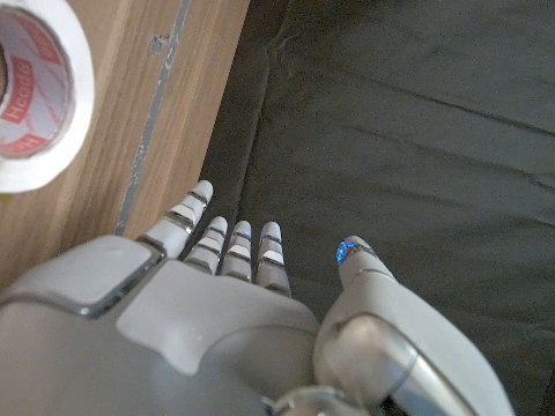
Estimate how far from the lens the point at column 229, row 197 is. Use a full sentence. Answer: The camera is 49.2 centimeters from the point at column 229, row 197.
Camera-to-point at column 439, row 222 range? Tell me briefly. Answer: Around 55.1 centimeters.
Give me the depth of the point at column 453, row 16. Tell me briefly. Answer: That's 54.9 centimeters.
How far back from the lens is the point at column 457, row 54? Tell me briefly. Answer: Depth: 55.0 centimeters.
Can you estimate how far the point at column 273, row 128 is from the point at column 453, row 16? Tell me briefly. Answer: Straight line: 40.8 centimeters.
Say how far the point at column 249, row 216 is from the point at column 402, row 269. Tell me briefly. Answer: 32.8 centimeters
Depth of the point at column 249, row 216 from the viewer? Tell me briefly. Answer: I'd say 49.7 centimeters.
